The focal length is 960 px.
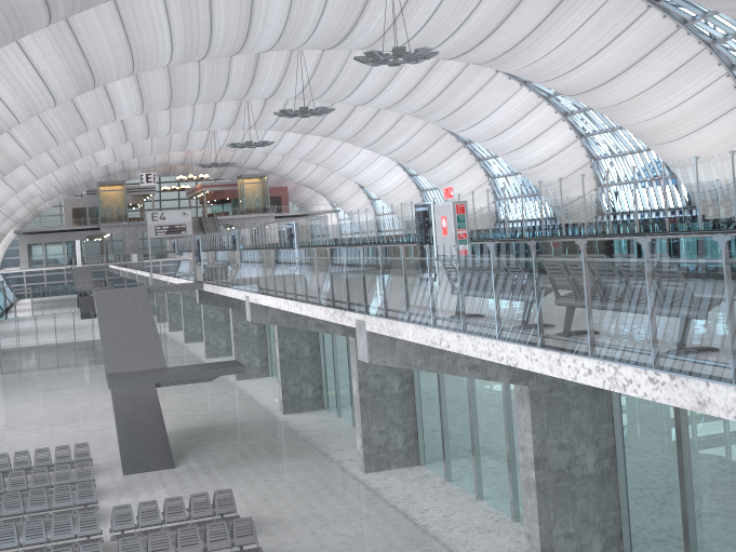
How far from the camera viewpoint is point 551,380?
16.1m

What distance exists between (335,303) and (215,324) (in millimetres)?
38608

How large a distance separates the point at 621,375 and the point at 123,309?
2457 cm

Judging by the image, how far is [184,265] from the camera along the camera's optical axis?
37477mm

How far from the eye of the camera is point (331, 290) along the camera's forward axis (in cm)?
1689

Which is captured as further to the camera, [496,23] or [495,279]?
[496,23]

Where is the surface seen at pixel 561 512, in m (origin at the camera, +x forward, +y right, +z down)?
(16.25, 3.24, 3.95)

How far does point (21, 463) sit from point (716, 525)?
1967cm

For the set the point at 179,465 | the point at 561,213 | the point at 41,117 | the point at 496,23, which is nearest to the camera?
the point at 561,213

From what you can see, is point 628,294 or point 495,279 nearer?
point 628,294

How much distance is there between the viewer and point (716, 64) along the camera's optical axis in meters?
52.6

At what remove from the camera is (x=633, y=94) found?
55.6 meters

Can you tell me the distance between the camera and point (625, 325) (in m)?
8.02

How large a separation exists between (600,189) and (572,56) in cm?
3596

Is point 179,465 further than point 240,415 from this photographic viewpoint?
No

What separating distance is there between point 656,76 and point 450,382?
36.3 m

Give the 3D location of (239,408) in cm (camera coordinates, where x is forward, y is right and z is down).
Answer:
(3659, -485, 500)

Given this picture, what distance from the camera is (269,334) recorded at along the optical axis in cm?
4463

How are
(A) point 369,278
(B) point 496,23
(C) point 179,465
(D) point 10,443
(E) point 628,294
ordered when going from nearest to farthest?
(E) point 628,294 < (A) point 369,278 < (C) point 179,465 < (D) point 10,443 < (B) point 496,23

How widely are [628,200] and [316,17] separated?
3261 cm

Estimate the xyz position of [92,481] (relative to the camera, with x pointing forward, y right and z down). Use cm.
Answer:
(2308, -652, 484)

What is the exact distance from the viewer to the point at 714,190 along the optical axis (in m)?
16.3

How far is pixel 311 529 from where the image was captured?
20.9m
